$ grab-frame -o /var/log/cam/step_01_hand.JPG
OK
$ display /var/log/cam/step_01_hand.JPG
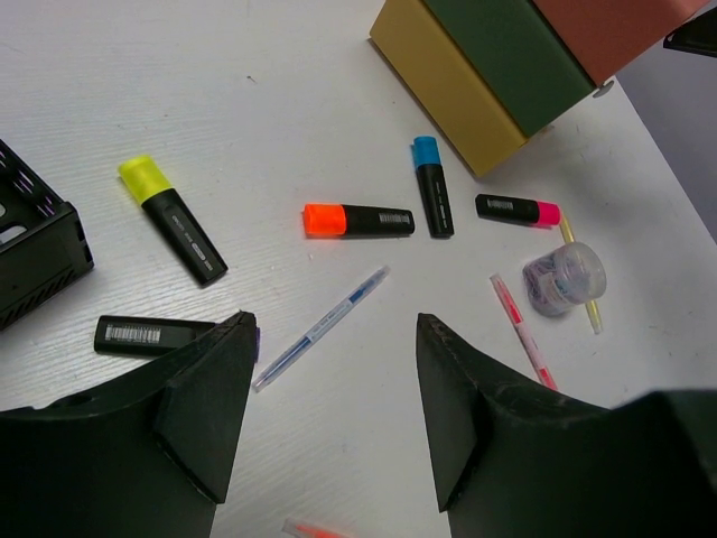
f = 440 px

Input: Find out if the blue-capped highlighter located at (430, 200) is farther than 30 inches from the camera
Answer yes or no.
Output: No
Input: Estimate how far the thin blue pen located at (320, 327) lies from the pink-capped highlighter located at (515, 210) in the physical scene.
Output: Approximately 10 inches
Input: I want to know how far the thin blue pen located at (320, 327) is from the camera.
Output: Approximately 14 inches
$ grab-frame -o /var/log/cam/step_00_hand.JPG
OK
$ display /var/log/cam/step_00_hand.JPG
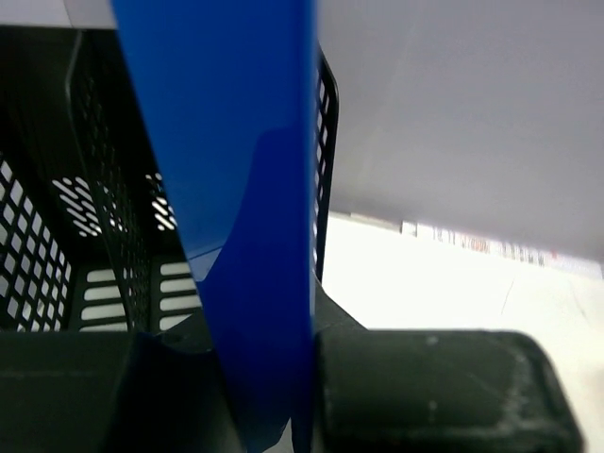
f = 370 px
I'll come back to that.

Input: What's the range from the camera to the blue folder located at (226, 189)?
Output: Approximately 2 inches
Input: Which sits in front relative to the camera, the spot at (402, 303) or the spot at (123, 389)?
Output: The spot at (123, 389)
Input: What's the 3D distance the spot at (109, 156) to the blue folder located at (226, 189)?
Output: Approximately 11 inches
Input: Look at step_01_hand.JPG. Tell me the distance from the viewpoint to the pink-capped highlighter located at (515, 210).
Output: Approximately 18 inches
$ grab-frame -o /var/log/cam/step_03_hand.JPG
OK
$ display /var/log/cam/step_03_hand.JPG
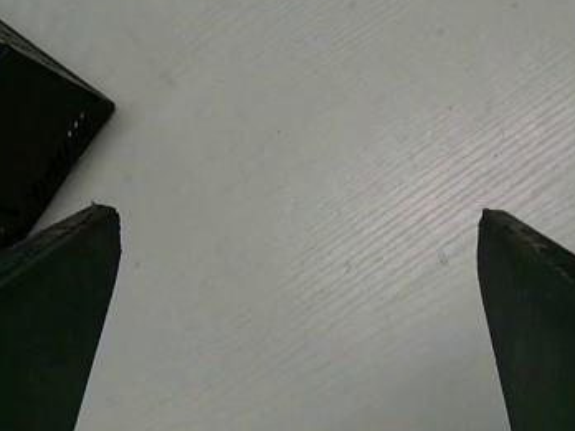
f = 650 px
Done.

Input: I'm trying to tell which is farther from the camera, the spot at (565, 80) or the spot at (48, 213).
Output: The spot at (48, 213)
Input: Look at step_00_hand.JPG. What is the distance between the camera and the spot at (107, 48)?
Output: Approximately 10 inches
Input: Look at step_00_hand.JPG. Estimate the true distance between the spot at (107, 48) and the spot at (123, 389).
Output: Approximately 12 inches
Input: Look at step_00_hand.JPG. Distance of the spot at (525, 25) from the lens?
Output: Approximately 14 inches
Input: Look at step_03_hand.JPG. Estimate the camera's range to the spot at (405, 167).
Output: Approximately 13 inches
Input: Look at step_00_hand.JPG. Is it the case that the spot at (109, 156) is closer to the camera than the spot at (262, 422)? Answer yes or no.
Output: No
